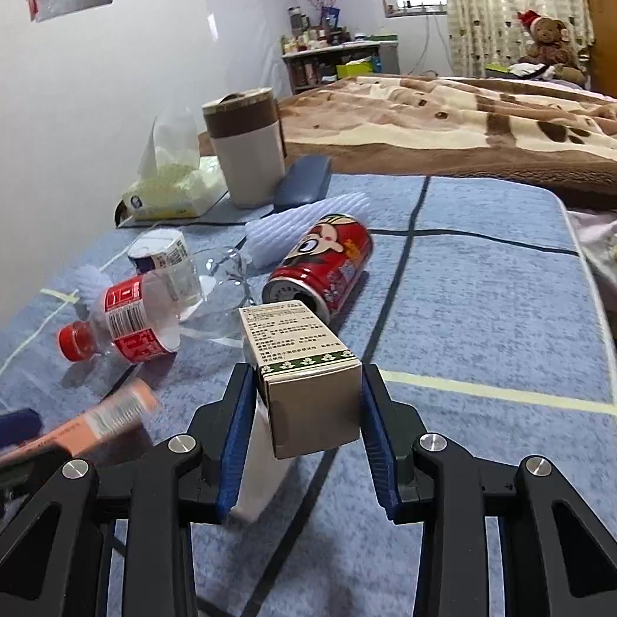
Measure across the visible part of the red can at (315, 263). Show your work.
Real span ≈ 4.7 cm
Edge pixels: (291, 250), (354, 285)
Span in the image = sqrt((354 - 291)^2 + (285 - 250)^2) = 72 px
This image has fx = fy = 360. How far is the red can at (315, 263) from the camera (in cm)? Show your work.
Depth = focal length * real span / span in the image = 360 * 4.7 / 72 = 23.5 cm
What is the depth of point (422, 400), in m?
0.18
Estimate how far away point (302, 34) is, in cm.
213.7
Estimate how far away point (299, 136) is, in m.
0.80
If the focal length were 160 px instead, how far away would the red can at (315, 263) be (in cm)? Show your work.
Depth = focal length * real span / span in the image = 160 * 4.7 / 72 = 10.4 cm
